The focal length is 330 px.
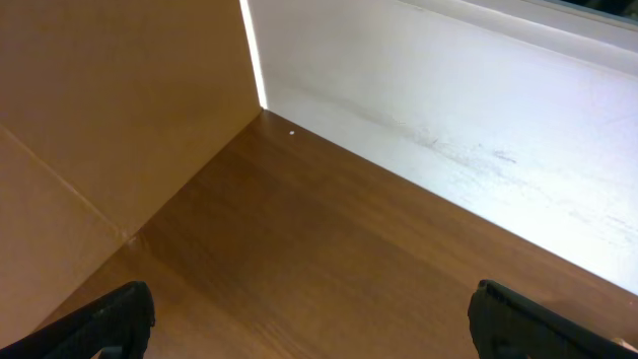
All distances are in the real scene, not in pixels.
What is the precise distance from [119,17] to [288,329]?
53.6 cm

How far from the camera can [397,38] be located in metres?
0.49

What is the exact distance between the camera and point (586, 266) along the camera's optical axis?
60.2 centimetres

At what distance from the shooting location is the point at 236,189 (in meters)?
0.70

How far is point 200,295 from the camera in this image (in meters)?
0.57

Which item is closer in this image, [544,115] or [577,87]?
[577,87]

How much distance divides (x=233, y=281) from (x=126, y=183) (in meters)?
0.26

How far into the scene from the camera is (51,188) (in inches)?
18.65

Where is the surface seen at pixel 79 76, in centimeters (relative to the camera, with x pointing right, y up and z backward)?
(-32.6, 14.0, -44.3)

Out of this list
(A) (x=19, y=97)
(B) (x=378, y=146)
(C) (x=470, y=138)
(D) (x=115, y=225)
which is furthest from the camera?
(B) (x=378, y=146)

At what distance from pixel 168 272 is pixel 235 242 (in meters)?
0.13

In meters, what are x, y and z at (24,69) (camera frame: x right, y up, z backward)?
(-0.353, 0.132, -0.390)

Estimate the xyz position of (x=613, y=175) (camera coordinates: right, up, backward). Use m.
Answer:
(0.412, 0.005, -0.458)

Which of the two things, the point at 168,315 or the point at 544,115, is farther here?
the point at 168,315

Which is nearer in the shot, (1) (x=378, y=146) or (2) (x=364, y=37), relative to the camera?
(2) (x=364, y=37)

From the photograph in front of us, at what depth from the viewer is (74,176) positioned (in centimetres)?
49.6

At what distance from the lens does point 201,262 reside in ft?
2.00

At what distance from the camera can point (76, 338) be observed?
2.63 inches

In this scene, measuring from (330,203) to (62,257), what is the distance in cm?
47.6

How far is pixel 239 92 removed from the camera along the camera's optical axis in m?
0.73

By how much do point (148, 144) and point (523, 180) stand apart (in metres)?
0.65

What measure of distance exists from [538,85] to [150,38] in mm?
561

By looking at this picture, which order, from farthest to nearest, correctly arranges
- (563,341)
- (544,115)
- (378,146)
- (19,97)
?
1. (378,146)
2. (544,115)
3. (19,97)
4. (563,341)
